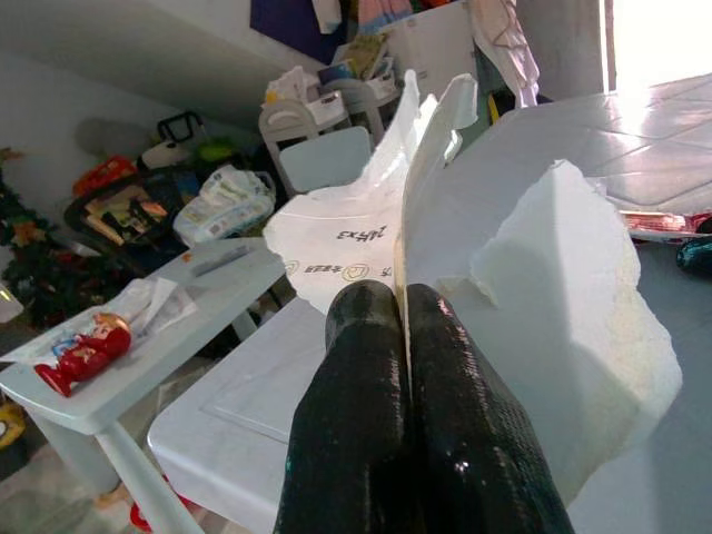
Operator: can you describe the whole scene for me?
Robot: it's a cluttered room with pale tables and stools, and a black gripper in front is pinching a torn white sheet. a small table on the left has a shiny red item and some clear plastic on it, with a decorated christmas tree beyond it. bags, a dark basket and stacked chairs fill the background, and bright light comes in at the top right.
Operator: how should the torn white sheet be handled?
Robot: grip it gently so it doesn't tear more
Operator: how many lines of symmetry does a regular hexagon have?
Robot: a regular hexagon has six lines of symmetry.
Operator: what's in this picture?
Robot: a pair of black gripper fingers is holding a torn piece of white paper or card above a light table in a cluttered room.
Operator: How far back from the lens is the crumpled white paper wrapper located at (534, 289)? Don't use digits.
Robot: Eleven centimetres.
